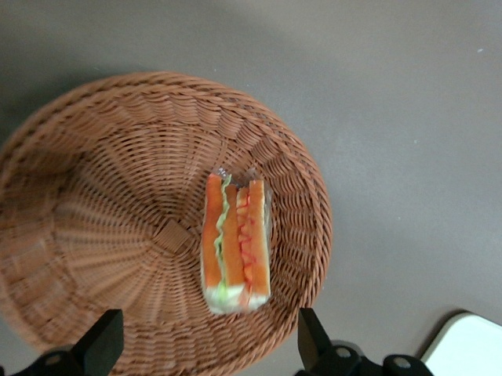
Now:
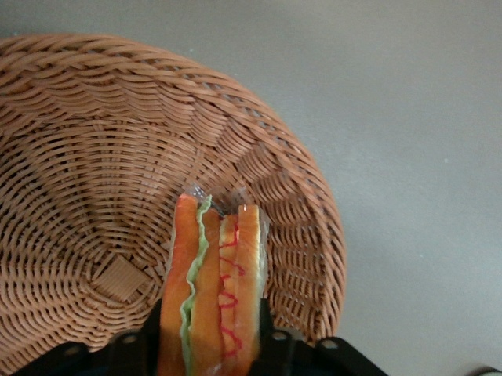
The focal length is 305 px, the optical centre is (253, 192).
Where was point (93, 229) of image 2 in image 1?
[153, 201]
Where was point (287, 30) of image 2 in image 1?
[284, 49]
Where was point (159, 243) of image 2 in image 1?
[198, 209]
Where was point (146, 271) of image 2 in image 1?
[189, 230]
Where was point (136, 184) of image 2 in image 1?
[181, 168]
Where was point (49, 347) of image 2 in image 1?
[126, 285]
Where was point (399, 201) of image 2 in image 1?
[378, 175]
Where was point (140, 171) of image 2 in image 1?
[183, 159]
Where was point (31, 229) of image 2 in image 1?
[112, 202]
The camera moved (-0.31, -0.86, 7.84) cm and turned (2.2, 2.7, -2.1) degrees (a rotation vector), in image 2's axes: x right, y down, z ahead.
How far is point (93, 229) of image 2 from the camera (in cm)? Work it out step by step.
In image 1: (153, 201)
Lens distortion: small
Corrected for the turn = (153, 201) rotated by (-2.2, -2.7, 2.1) degrees = (136, 209)
Parallax in x = 136 − 93 = 43 px
Pixels from centre = 136 − 253 = -117 px
Depth = (focal length × move right − pixels from centre × move ahead) / parallax = (305 × (-0.31) − (-117) × 7.84) / 43 = (-94.55 − (-917.28)) / 43 = 822.73 / 43 = 19.1 cm
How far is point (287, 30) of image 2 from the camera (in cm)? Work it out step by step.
In image 1: (284, 49)
Lens distortion: small
Corrected for the turn = (284, 49) rotated by (-2.2, -2.7, 2.1) degrees = (274, 65)
Parallax in y = 65 − 30 = 35 px
Pixels from centre = 65 − 192 = -127 px
Depth = (focal length × move down − pixels from centre × move ahead) / parallax = (305 × (-0.86) − (-127) × 7.84) / 35 = (-262.3 − (-995.68)) / 35 = 733.38 / 35 = 21.0 cm
